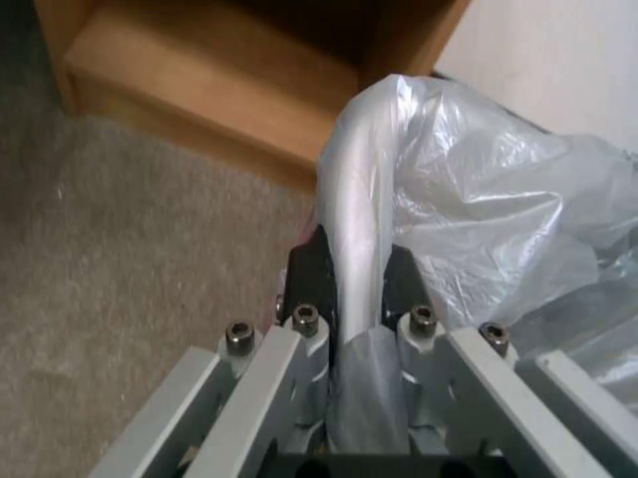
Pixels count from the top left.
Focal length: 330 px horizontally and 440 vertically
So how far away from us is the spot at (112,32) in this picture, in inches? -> 15.7
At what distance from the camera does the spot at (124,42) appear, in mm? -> 399
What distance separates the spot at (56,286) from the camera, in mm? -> 334
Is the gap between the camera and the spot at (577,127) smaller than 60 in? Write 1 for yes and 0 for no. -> 1
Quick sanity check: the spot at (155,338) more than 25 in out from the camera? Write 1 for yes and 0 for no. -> 0
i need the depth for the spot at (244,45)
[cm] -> 47.4
